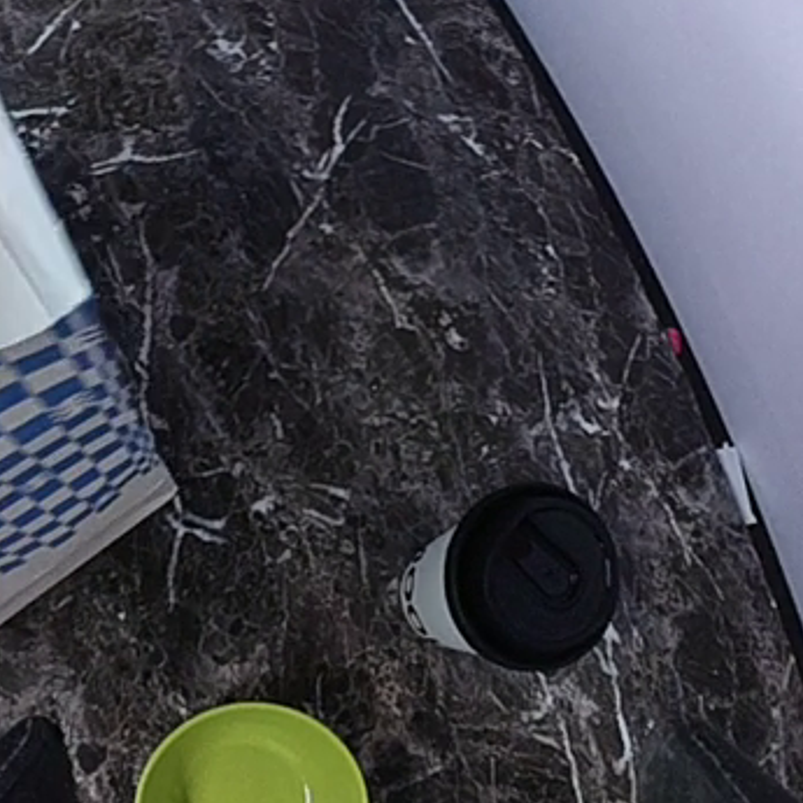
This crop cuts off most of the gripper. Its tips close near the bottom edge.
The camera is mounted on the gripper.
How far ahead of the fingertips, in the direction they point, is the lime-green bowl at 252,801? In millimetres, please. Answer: Something like 173 mm.
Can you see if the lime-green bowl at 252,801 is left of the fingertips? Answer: Yes.
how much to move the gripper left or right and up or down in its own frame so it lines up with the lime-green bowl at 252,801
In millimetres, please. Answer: The gripper should go 56 mm to the left and 279 mm down.
